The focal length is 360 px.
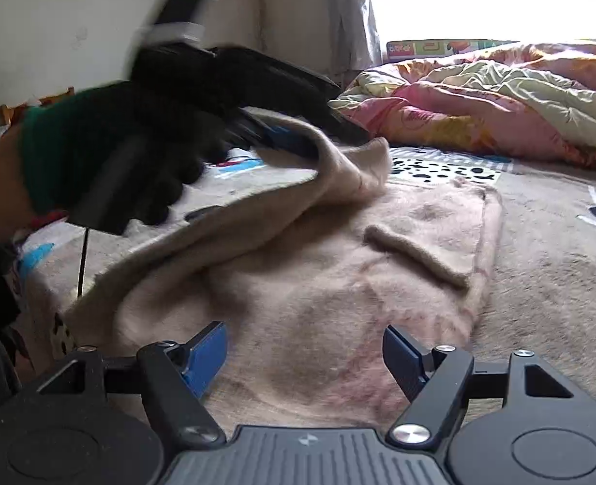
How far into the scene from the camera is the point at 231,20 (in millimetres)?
2049

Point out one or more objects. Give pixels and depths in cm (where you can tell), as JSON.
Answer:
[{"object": "rumpled quilt", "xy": [528, 106], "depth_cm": 64.8}, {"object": "pale wall", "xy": [20, 14]}]

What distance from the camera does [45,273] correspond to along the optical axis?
1.239 ft

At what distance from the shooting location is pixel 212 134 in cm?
22.2

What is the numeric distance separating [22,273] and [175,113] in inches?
17.15

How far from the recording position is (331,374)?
0.18 meters

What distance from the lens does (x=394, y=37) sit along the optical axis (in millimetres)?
1734

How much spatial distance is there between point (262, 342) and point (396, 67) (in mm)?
1357

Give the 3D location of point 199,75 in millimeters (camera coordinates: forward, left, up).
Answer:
(196, 60, 100)

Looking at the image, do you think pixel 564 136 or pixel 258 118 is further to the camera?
pixel 564 136

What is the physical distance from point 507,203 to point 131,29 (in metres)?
2.01

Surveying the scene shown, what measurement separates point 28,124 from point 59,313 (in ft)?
0.68

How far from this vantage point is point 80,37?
138.1 cm

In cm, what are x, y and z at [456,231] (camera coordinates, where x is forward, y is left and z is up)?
(30.2, -14.2, 1.0)

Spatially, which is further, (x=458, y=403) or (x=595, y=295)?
(x=595, y=295)

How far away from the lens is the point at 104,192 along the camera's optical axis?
0.20m

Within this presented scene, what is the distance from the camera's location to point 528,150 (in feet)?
2.18

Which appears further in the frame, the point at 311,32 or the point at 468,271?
the point at 311,32
